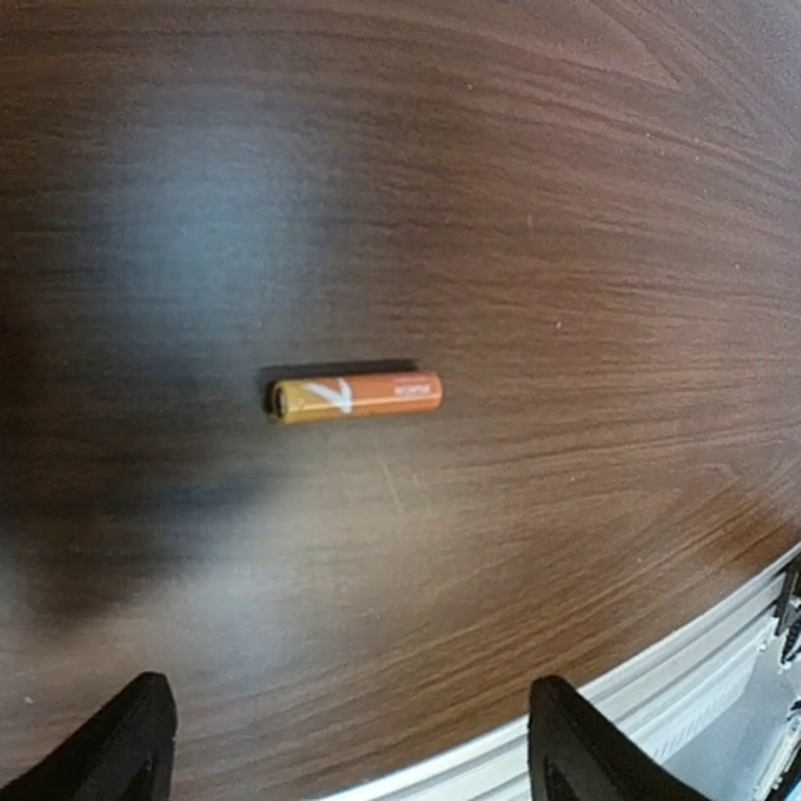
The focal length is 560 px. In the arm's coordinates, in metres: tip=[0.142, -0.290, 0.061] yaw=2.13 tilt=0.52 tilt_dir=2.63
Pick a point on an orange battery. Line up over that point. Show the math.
Orange battery: at (391, 392)
Where the gripper would land: (254, 582)
Gap right in the picture: about 0.034 m
Gap up in the picture: about 0.049 m
Picture right, in the arm's axes = (cos(yaw), sin(yaw)) = (cos(2.13), sin(2.13)) = (-0.531, 0.848)
Picture up, in the arm's axes = (-sin(yaw), cos(yaw)) = (-0.848, -0.531)
Move = gap right * picture right + gap up * picture up = 0.034 * (-0.531, 0.848) + 0.049 * (-0.848, -0.531) = (-0.060, 0.003) m
Goal = tip + move = (0.142, -0.290) + (-0.060, 0.003) = (0.082, -0.287) m
Distance to move = sqrt((-0.060)^2 + 0.003^2) = 0.060 m
Lined up already (within 0.02 m)? 0.060 >= 0.02, so no
